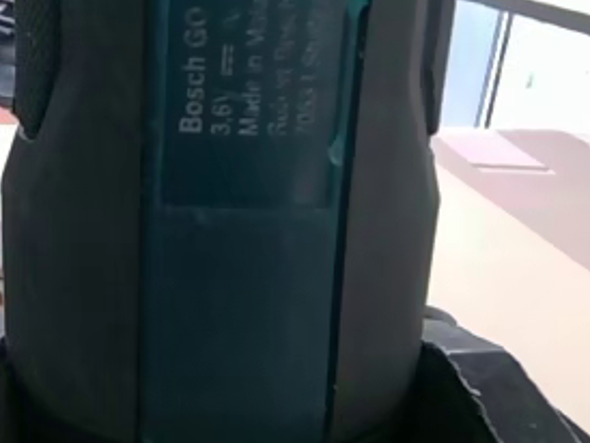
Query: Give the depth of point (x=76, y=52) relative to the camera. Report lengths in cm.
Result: 6.1
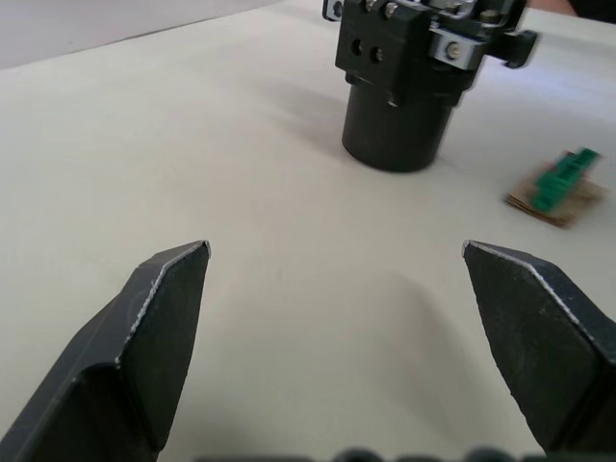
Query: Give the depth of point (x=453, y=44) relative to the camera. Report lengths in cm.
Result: 13.0
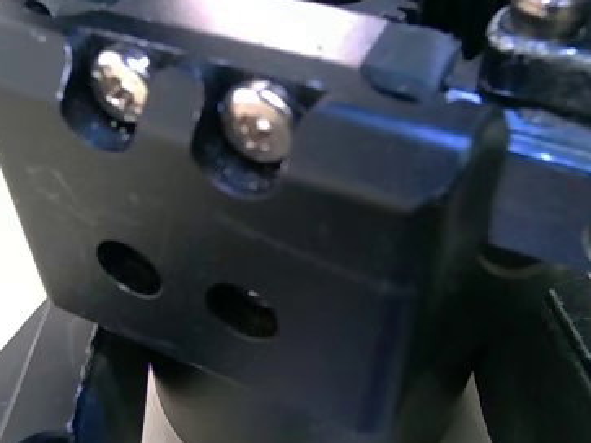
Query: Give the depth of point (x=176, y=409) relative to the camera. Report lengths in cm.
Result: 7.9
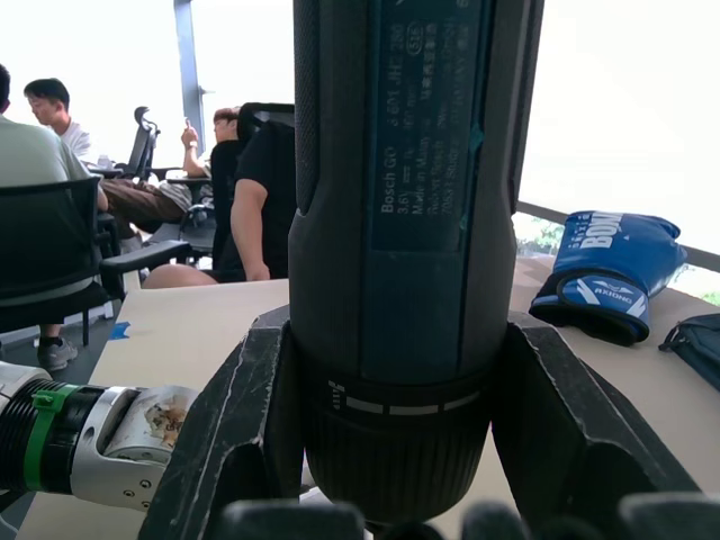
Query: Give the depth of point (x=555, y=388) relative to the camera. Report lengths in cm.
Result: 6.2
